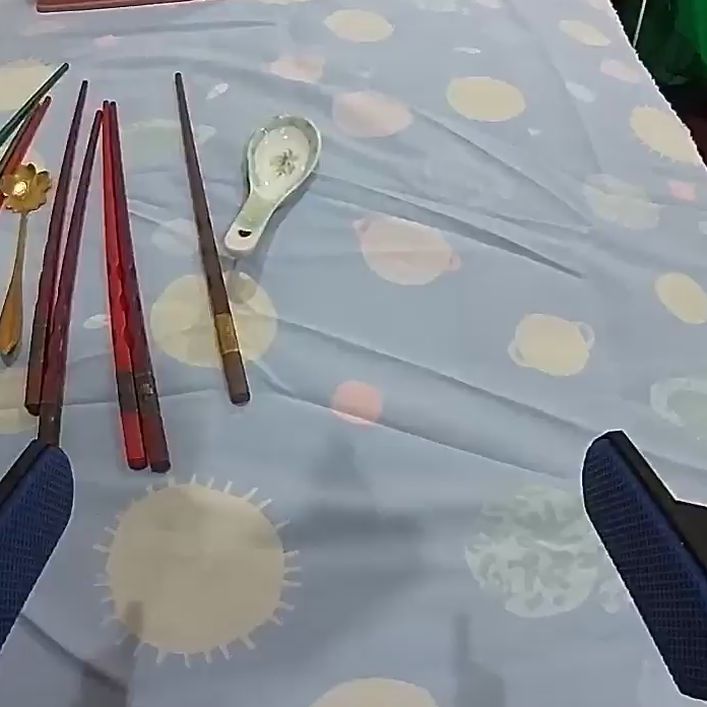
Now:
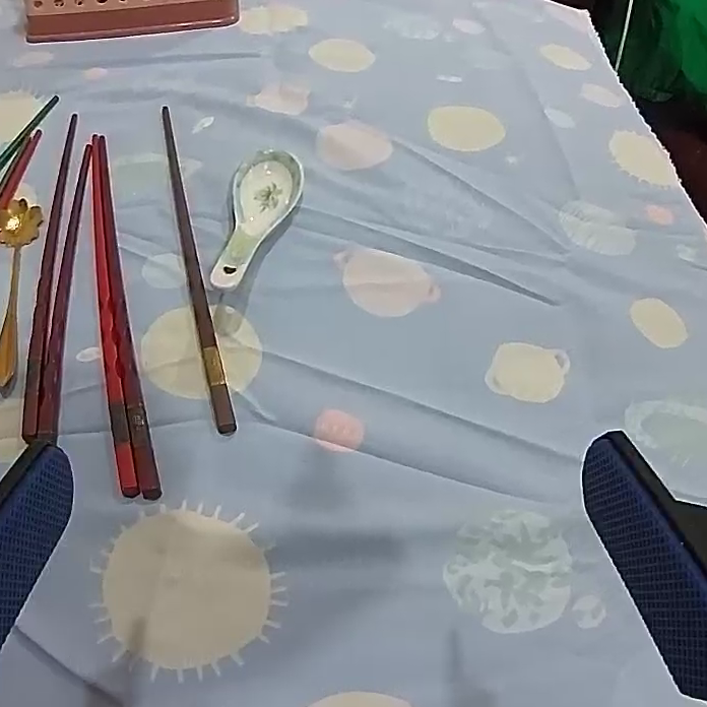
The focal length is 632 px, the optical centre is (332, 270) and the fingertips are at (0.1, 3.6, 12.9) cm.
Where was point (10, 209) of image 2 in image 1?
[17, 174]
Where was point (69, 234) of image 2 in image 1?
[78, 199]
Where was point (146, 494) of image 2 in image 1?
[155, 466]
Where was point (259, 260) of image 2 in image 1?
[275, 225]
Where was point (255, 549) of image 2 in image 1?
[268, 525]
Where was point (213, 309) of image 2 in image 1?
[227, 275]
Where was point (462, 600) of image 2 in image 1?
[484, 582]
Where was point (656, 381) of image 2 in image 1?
[681, 358]
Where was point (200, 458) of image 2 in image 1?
[212, 430]
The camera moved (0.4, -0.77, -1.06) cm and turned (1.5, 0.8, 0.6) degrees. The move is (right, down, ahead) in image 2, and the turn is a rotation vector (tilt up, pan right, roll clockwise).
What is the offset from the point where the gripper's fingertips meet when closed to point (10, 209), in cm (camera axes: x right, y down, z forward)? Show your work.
Match in image 1: (17, 174)
Lens distortion: too large to triangulate
Estimated depth: about 31.3 cm
Right of the camera: about -17.6 cm
Down from the camera: about -3.3 cm
Offset = (right, down, depth) - fingertips = (-17.6, -3.3, 31.3) - (0.1, 3.6, 12.9) = (-17.7, -6.9, 18.4) cm
Between the fingers? no
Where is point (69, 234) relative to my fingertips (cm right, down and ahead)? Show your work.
Match in image 1: (78, 199)
Lens distortion: too large to triangulate
Estimated depth: about 31.3 cm
Right of the camera: about -13.9 cm
Down from the camera: about -1.9 cm
Offset = (right, down, depth) - fingertips = (-13.9, -1.9, 31.3) - (0.1, 3.6, 12.9) = (-14.0, -5.5, 18.4) cm
Between the fingers? no
